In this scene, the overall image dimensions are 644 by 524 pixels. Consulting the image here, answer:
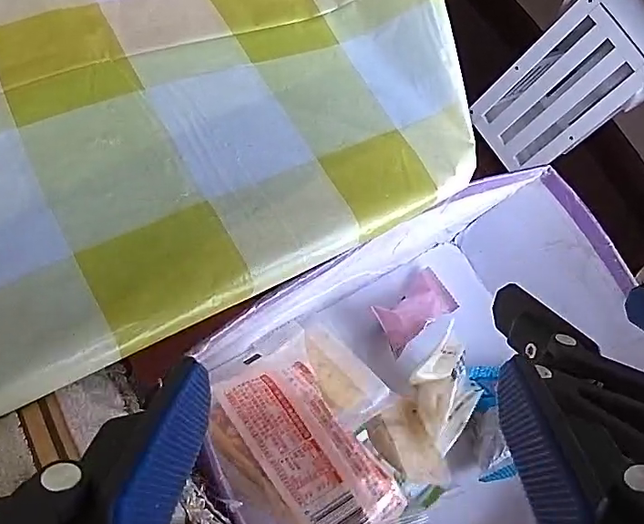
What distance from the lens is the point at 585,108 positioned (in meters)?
1.067

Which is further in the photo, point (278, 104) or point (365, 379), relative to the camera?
point (365, 379)

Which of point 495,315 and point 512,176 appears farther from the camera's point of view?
point 512,176

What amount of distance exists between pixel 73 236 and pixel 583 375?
6.55 inches

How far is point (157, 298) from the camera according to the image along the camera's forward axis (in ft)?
0.609

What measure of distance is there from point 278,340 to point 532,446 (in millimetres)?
261

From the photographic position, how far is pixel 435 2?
27.2cm

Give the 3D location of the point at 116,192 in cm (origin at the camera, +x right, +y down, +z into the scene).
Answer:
(-7.5, -2.4, 19.3)

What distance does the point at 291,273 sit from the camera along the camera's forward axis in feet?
0.736

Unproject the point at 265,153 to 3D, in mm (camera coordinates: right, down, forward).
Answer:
(-24, -45, 232)

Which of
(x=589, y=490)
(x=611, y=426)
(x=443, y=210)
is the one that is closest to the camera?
(x=589, y=490)

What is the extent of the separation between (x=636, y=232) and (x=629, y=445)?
168.0cm

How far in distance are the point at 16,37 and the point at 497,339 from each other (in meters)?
0.393

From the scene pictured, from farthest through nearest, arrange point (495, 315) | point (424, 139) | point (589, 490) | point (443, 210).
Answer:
point (443, 210)
point (424, 139)
point (495, 315)
point (589, 490)

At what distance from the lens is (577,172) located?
1509 mm

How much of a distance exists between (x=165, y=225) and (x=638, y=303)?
0.672 feet

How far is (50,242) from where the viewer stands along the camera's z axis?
0.174m

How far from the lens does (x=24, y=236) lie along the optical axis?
17.1 centimetres

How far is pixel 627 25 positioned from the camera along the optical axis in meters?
0.936

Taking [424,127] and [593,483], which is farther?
[424,127]

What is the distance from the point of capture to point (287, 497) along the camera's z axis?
0.215 metres

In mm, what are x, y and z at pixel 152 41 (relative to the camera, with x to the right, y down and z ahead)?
(-76, -96, 228)

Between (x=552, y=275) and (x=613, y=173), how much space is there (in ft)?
4.805
